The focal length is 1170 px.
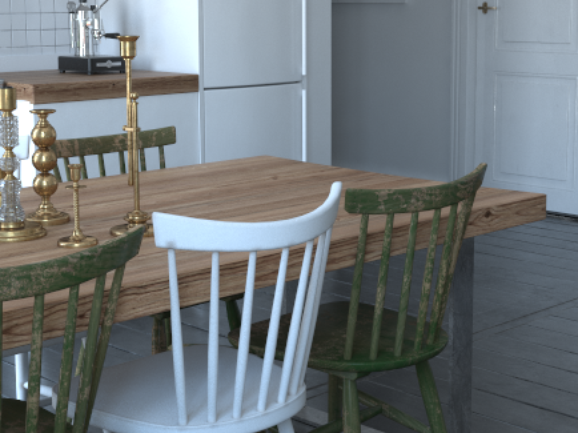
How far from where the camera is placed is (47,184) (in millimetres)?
2546

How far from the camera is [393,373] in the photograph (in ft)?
12.4

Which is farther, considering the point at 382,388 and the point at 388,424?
the point at 382,388

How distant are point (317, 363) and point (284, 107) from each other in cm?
277

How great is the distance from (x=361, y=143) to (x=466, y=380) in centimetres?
438

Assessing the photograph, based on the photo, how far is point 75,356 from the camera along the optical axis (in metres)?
4.00

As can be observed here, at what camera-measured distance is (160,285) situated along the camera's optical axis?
205 centimetres

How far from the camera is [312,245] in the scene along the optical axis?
7.02ft

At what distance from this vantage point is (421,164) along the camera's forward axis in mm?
6948

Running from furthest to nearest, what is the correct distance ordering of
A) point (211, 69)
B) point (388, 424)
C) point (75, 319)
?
point (211, 69) > point (388, 424) > point (75, 319)

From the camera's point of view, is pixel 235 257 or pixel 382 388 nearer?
pixel 235 257

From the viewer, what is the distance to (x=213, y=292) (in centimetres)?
204

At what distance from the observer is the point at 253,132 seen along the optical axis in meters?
5.03

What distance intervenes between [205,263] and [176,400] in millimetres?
250

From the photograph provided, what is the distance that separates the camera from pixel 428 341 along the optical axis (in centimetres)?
258

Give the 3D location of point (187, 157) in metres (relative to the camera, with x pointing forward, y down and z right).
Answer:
(4.83, -0.24, -0.42)

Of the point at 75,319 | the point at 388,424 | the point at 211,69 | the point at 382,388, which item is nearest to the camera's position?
the point at 75,319

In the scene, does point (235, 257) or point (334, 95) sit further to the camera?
point (334, 95)

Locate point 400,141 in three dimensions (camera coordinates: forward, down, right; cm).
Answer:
(704, -45, 67)

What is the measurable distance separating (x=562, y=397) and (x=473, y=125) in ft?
10.9

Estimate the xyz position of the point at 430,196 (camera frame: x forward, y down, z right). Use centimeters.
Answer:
(241, -4, 29)

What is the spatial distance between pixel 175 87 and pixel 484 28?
2.46m

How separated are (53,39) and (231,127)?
89cm
